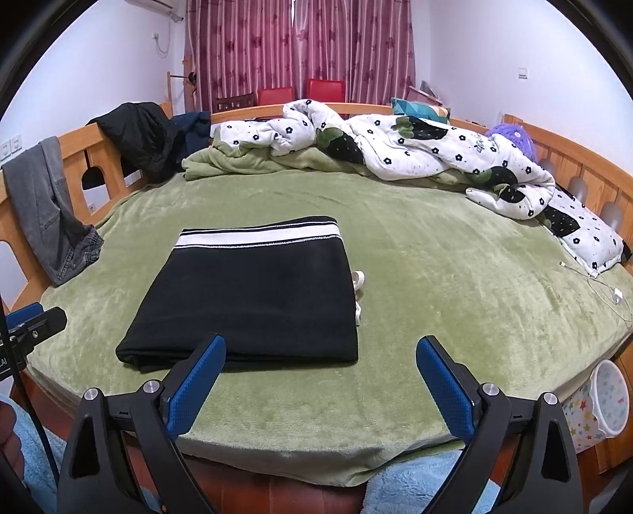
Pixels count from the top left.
Is the white drawstring located at (358, 289) at a shallower depth than the surface at (258, 150)? Answer yes or no.
yes

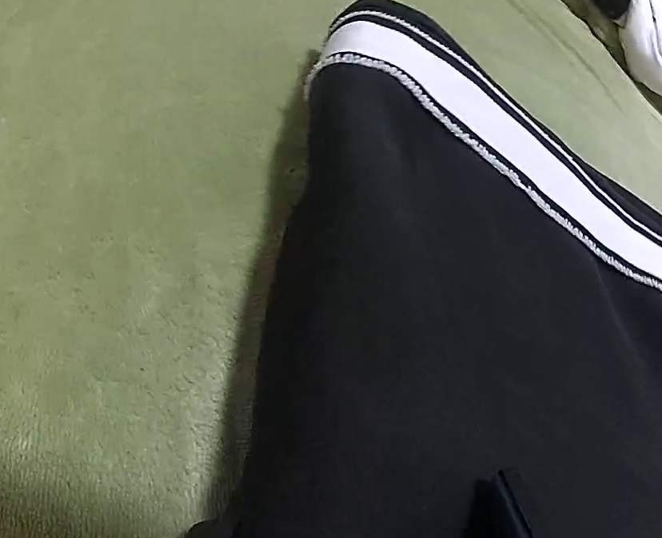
Is the surface at (656, 314) at a shallower depth than the green blanket located at (15, 183)? Answer yes or no.
no

